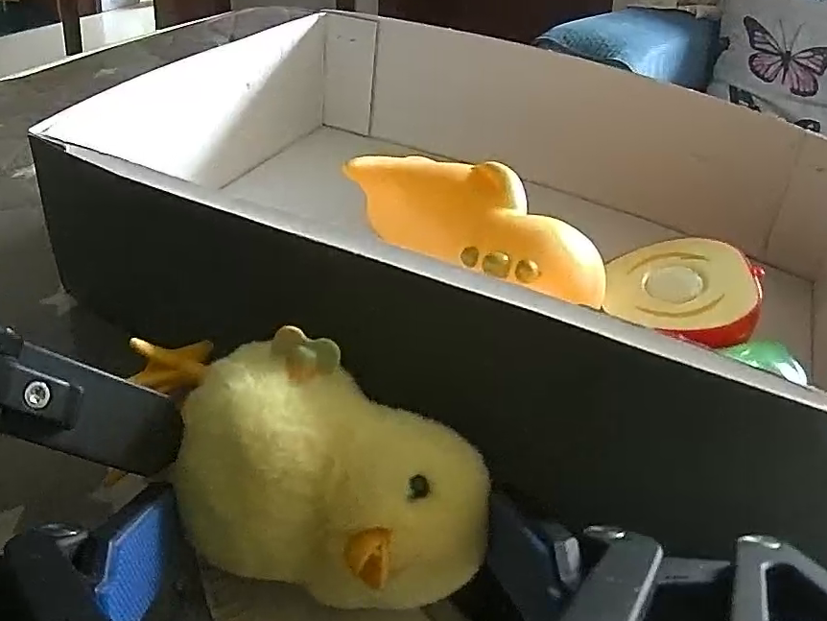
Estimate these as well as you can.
The span of the yellow plush chick seen at (x=321, y=485) from edge to edge is 6.2 centimetres.
The Euclidean distance from the yellow plush chick seen at (x=321, y=485) to the dark cardboard box seen at (x=429, y=349) measures 5.7 centimetres.
The yellow plush chick seen at (x=321, y=485) lies at roughly 12.6 centimetres from the camera.
